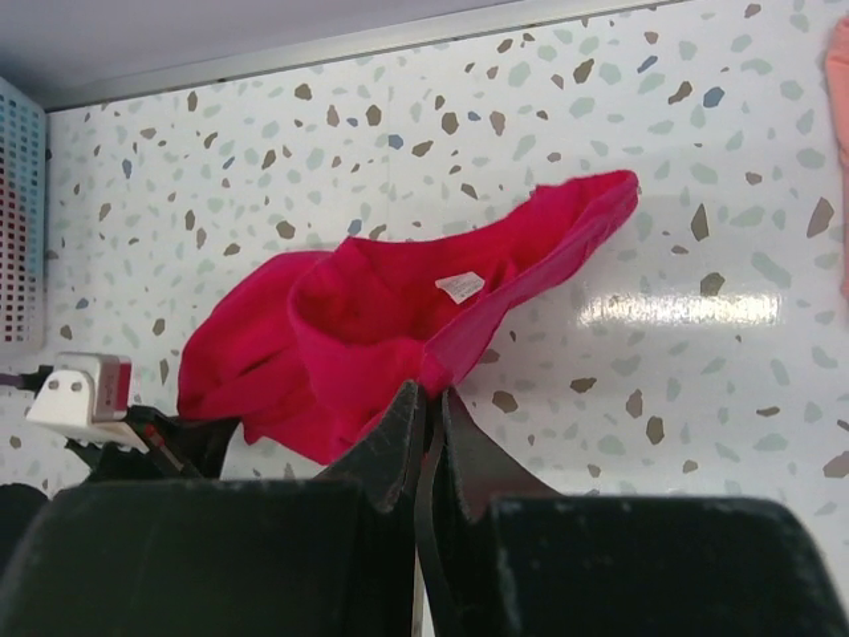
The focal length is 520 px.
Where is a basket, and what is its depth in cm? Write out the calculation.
Position in the image: (21, 116)
Opposite edges: (23, 94), (23, 352)
Apparent size = 352 - 94 = 258 px
True size: about 27.0 cm
Distance = focal length * true size / apparent size = 520 * 27.0 / 258 = 54.4 cm
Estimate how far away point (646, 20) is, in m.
0.39
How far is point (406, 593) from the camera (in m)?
0.06
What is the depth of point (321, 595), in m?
0.03
